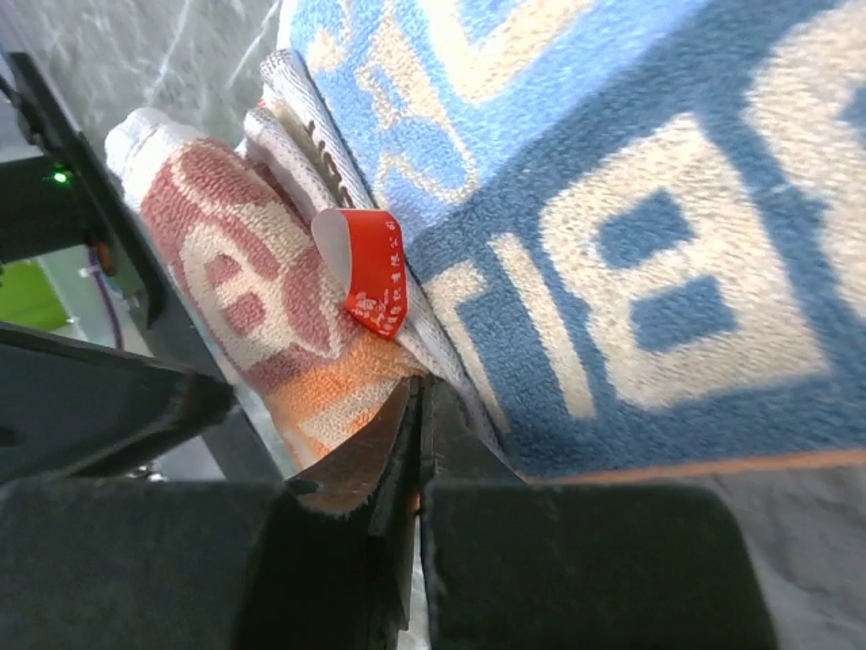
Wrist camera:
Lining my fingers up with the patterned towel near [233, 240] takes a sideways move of 4.8 cm left.
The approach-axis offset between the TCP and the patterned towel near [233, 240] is 2.0 cm.
